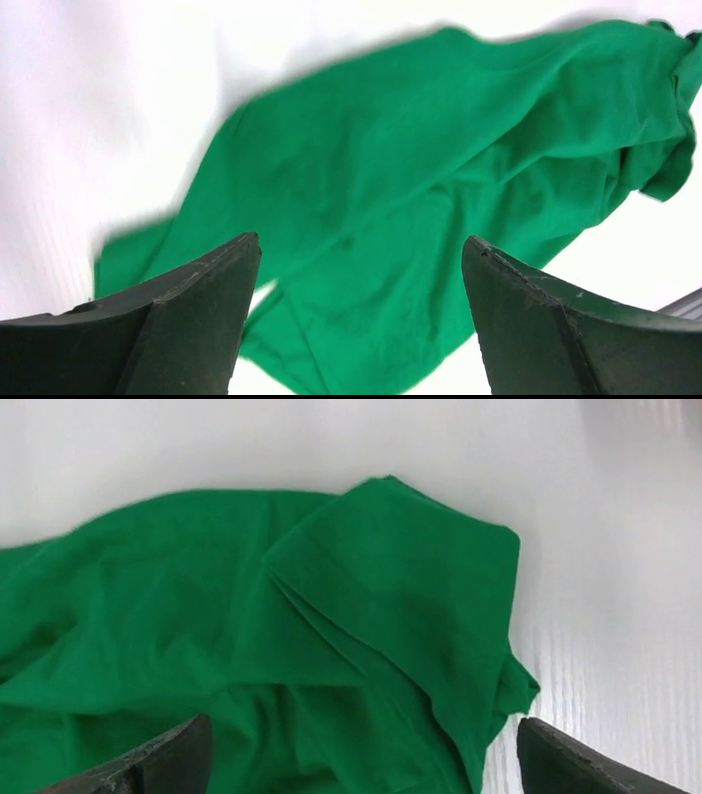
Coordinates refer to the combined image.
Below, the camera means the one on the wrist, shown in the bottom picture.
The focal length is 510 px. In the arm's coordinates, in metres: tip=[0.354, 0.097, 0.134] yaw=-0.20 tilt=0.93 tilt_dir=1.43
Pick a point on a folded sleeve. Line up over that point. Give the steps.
Folded sleeve: pixel (407, 619)
Going straight down, the gripper lands at: (383, 713)
Offset right in the image ≈ 0.011 m
Offset up in the image ≈ 0.044 m
Image right, in the arm's axes = (cos(yaw), sin(yaw)) = (cos(-0.20), sin(-0.20)) = (0.980, -0.199)
Image up, in the arm's axes = (-sin(yaw), cos(yaw)) = (0.199, 0.980)
Move = offset right * image right + offset up * image up = 0.011 * (0.980, -0.199) + 0.044 * (0.199, 0.980) = (0.020, 0.041) m
New position = tip + move = (0.354, 0.097) + (0.020, 0.041) = (0.374, 0.138) m
Length of the move = sqrt(0.020^2 + 0.041^2) = 0.046 m
Lined up before moving (within 0.02 m)? 0.046 >= 0.02, so no
